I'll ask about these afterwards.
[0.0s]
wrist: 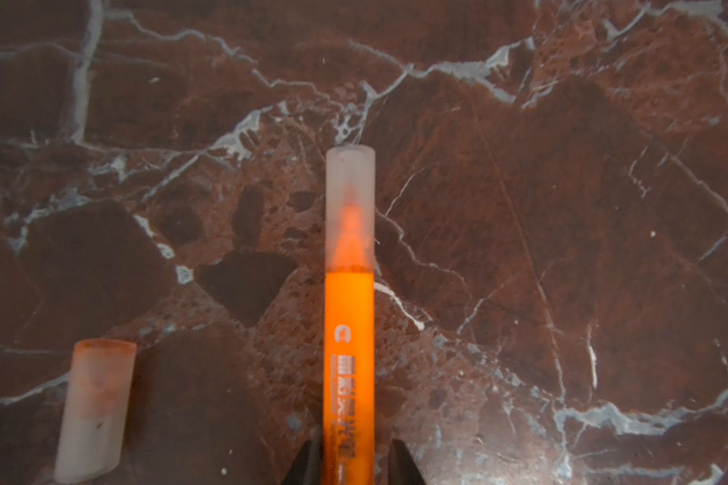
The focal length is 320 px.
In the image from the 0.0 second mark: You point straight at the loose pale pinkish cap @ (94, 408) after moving 75 mm to the left and 15 mm up.
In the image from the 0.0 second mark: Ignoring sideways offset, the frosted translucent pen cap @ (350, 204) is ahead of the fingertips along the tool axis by 33 mm.
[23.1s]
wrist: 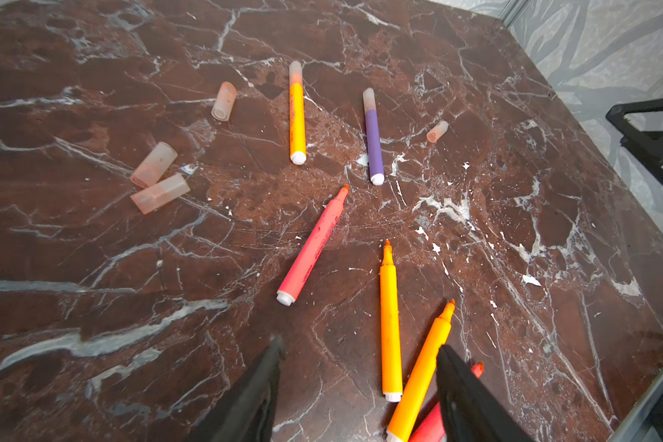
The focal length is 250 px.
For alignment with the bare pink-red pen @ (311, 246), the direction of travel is left.
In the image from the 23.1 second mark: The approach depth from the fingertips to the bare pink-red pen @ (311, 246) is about 123 mm.
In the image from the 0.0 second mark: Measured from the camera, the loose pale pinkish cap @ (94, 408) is 92 mm away.
